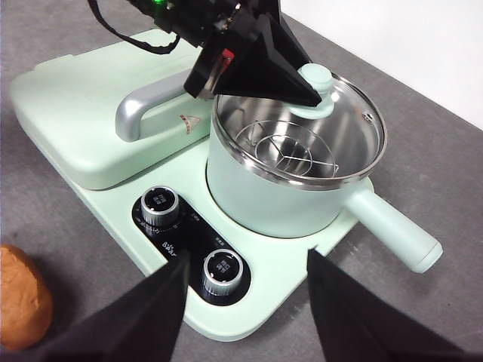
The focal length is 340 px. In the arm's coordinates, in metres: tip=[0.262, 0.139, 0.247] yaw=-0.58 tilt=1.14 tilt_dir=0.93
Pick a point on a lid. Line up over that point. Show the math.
Lid: at (355, 121)
Spot straight below the gripper: below the image
Offset right in the image ≈ 0.114 m
Offset up in the image ≈ 0.205 m
Image right, in the arm's axes = (cos(yaw), sin(yaw)) = (cos(-0.58), sin(-0.58)) = (0.836, -0.548)
Image up, in the arm's axes = (-sin(yaw), cos(yaw)) = (0.548, 0.836)
Move = offset right * image right + offset up * image up = 0.114 * (0.836, -0.548) + 0.205 * (0.548, 0.836) = (0.208, 0.109) m
Goal = tip + move = (0.262, 0.139) + (0.208, 0.109) = (0.470, 0.248) m
Distance to move = sqrt(0.208^2 + 0.109^2) = 0.235 m
Lined up before the move (within 0.02 m)? 0.235 >= 0.02, so no
